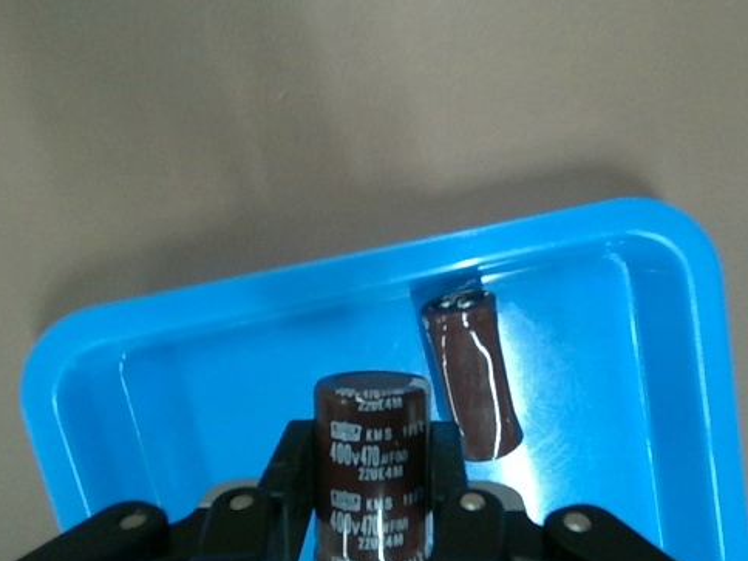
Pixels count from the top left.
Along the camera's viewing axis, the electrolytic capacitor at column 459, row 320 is 0.223 m out.
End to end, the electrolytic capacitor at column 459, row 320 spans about 0.065 m.
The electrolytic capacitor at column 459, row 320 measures 0.024 m across.
